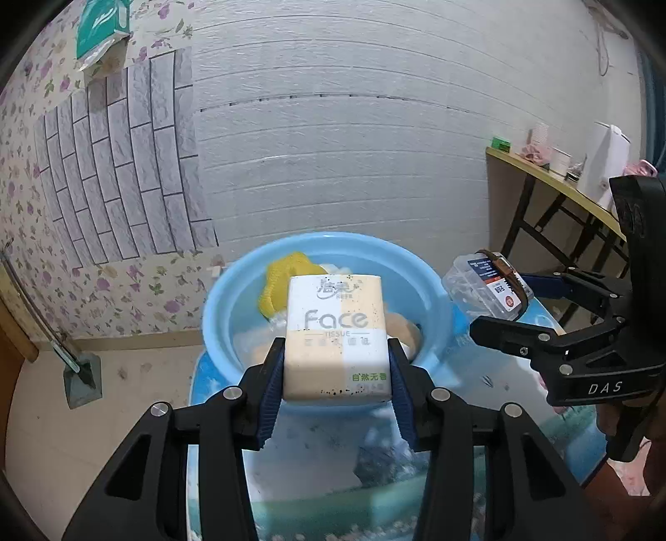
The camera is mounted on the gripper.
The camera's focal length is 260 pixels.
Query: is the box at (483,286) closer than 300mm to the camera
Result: yes
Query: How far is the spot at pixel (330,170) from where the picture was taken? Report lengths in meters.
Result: Depth: 0.636m.
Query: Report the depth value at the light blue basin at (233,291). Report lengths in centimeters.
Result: That's 26.9cm.
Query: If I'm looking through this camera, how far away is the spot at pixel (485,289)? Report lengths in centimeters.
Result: That's 13.5cm.
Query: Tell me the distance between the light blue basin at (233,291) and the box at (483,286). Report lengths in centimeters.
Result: 24.3cm
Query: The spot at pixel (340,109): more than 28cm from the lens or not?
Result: yes
